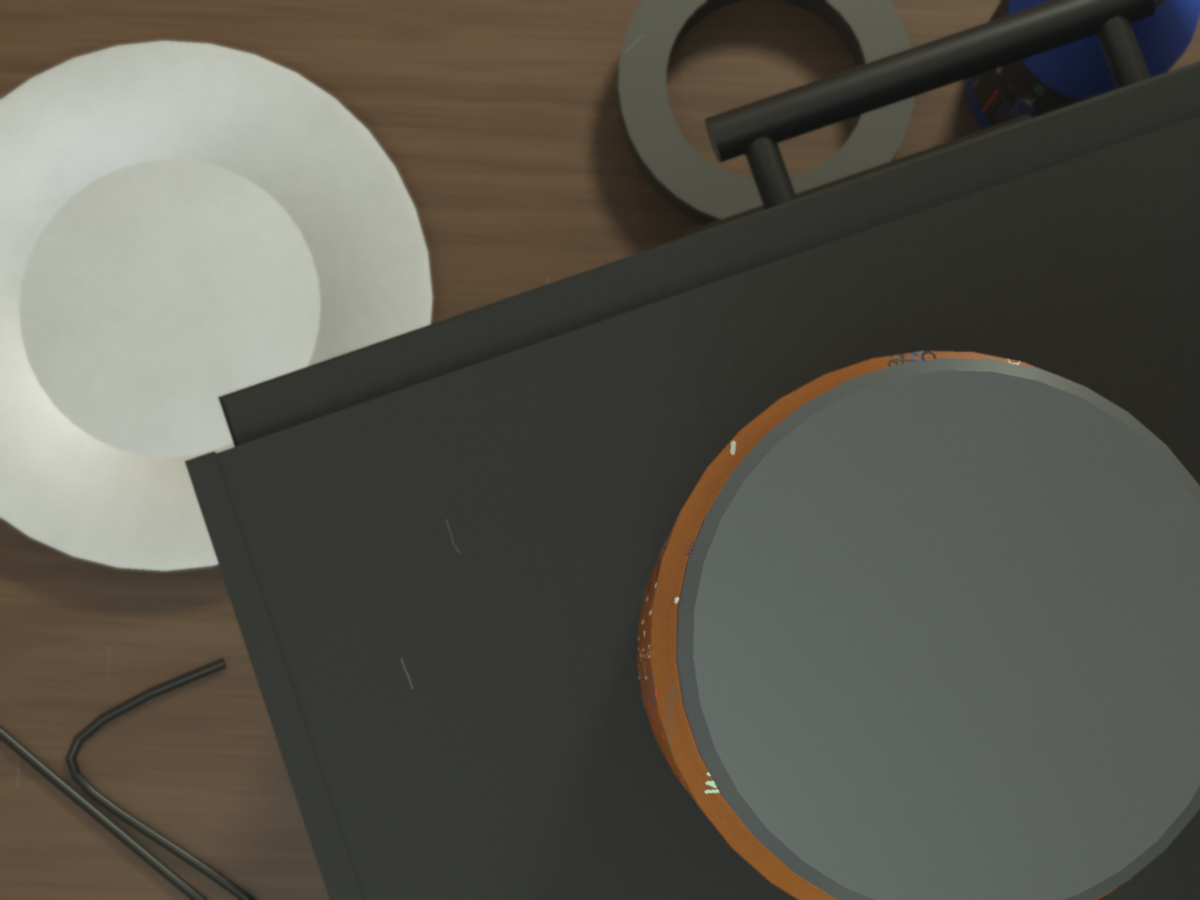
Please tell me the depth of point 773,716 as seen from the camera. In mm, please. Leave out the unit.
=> 327
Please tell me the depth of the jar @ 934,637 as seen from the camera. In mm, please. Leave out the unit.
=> 328
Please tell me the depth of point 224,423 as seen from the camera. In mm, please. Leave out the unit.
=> 915
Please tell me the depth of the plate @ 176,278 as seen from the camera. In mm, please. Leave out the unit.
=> 920
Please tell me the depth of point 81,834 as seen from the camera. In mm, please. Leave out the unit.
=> 904
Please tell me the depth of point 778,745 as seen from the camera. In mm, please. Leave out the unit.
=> 327
